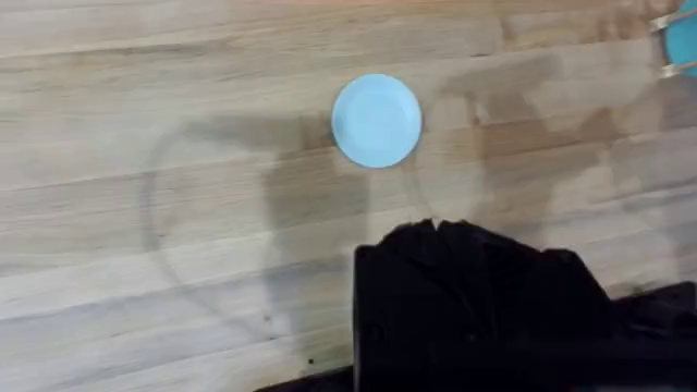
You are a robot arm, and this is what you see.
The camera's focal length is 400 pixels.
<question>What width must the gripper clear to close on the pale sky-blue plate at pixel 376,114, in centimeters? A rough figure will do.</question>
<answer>Somewhere near 11 cm.</answer>
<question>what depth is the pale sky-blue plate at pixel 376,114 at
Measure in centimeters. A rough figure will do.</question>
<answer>I'd estimate 50 cm.</answer>
